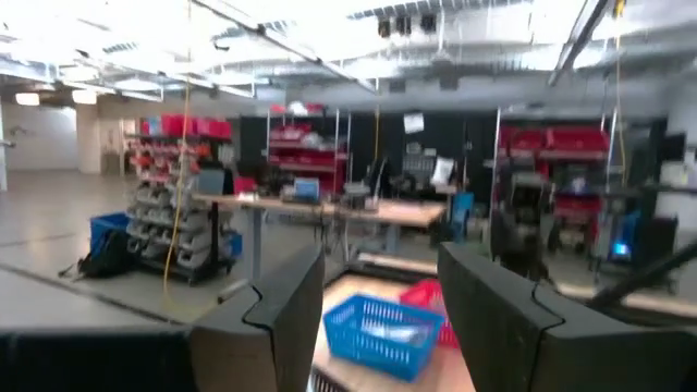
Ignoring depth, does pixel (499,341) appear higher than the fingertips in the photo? No.
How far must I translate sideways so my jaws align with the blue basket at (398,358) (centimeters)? The side-to-side move that centers the gripper on the blue basket at (398,358) is 4.8 cm to the right.
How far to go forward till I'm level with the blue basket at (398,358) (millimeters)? For the fingertips to be even with the blue basket at (398,358), the arm must advance 254 mm.
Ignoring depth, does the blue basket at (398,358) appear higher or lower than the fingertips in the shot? The blue basket at (398,358) is lower in the shot.
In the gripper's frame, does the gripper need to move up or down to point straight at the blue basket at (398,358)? In gripper coordinates, the vertical direction toward the blue basket at (398,358) is down.
